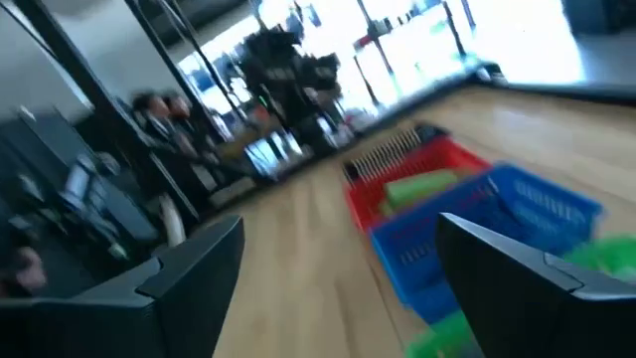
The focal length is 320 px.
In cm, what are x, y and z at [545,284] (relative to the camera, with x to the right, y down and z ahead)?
(4.5, 2.1, 6.3)

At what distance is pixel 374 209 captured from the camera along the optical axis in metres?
0.44

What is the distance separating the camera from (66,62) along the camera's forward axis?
0.62 metres

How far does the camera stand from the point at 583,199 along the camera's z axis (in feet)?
0.75

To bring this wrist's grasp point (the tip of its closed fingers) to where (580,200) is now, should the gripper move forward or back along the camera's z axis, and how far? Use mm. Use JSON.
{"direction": "forward", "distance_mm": 121}

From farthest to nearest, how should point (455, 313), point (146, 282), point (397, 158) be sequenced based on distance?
1. point (397, 158)
2. point (455, 313)
3. point (146, 282)

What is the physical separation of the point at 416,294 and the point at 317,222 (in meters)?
0.25

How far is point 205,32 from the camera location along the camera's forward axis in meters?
2.56

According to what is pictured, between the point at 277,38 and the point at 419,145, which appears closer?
the point at 419,145

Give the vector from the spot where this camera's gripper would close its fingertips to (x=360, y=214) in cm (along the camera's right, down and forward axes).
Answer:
(4.7, 2.8, 32.6)

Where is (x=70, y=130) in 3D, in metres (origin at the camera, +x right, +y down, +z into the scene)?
(-2.157, -0.424, 2.779)

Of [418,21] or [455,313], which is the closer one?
[455,313]

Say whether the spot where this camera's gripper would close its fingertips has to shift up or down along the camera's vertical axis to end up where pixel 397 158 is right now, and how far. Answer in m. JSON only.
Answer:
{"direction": "up", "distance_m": 0.053}

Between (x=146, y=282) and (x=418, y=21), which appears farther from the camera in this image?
(x=418, y=21)

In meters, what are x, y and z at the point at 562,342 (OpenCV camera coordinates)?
(0.046, 0.031, 0.060)

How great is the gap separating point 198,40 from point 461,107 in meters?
2.48

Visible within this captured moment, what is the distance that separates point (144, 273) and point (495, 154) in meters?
0.47

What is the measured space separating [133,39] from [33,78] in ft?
3.18

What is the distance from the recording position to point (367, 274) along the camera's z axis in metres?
0.36

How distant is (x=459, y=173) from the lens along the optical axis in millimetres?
396

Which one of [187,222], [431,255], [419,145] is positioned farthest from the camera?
[187,222]

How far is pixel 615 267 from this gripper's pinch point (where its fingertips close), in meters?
0.19

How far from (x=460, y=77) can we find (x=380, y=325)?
2.093 ft

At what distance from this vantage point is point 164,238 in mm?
829

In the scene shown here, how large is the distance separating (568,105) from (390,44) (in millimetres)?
2650

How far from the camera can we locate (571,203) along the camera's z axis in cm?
24.0

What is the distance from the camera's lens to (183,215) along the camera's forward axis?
0.79 meters
